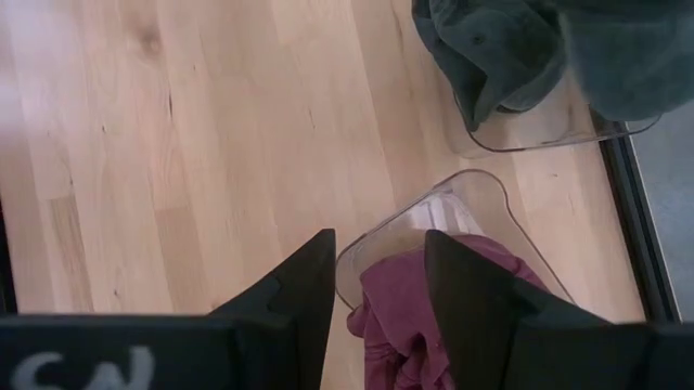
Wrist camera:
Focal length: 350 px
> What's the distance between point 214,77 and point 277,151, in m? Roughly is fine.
0.12 m
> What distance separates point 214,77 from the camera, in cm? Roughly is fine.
43 cm
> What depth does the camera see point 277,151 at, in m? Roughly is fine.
0.42 m
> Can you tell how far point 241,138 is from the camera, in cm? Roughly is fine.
42 cm
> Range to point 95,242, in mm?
422 mm
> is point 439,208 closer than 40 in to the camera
yes
